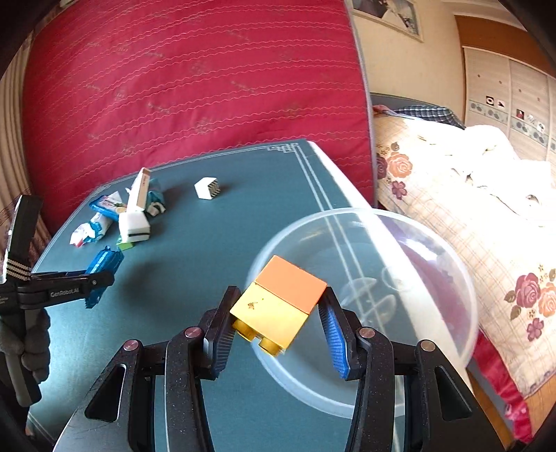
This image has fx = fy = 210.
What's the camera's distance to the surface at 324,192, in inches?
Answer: 14.0
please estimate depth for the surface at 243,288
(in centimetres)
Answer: 22.3
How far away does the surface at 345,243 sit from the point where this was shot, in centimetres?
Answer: 25.8
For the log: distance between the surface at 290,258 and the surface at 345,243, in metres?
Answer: 0.077
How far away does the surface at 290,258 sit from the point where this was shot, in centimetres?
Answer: 23.3
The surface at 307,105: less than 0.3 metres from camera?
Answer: no
